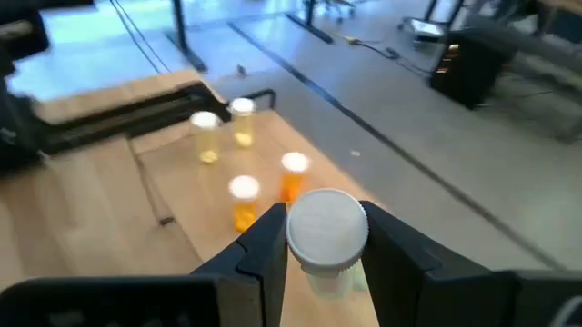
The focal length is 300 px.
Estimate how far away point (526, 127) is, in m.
2.377
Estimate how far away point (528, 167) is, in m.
2.035
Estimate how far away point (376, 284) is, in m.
0.084
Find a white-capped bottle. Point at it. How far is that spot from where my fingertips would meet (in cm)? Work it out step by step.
Where the fingertips would meet: pixel (325, 213), depth ~ 10.9 cm
White-capped bottle: pixel (328, 238), depth ~ 8.9 cm
Ahead = object depth - fingertip depth = 8.9 - 10.9 = -2.0 cm
Right of the fingertips ~ -0.1 cm
Down from the fingertips ~ 0.4 cm
Total distance = sqrt(ahead**2 + right**2 + down**2) = sqrt((-2.0)**2 + (-0.1)**2 + 0.4**2) = 2.0 cm
